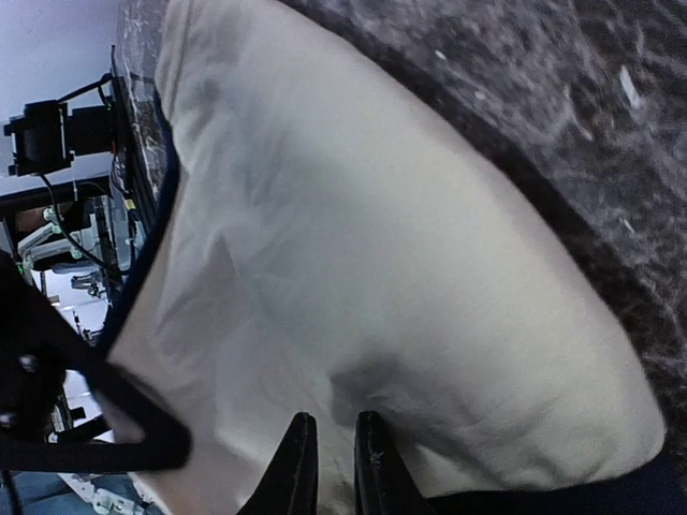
the underwear @ (376, 247) distance to camera (cm) ... 7.5
the surface at (34, 365) vs the surface at (433, 72) depth delta (cm) ... 3.0
spatial distance the underwear @ (376, 247) to the surface at (347, 179) (cm) ... 1.6
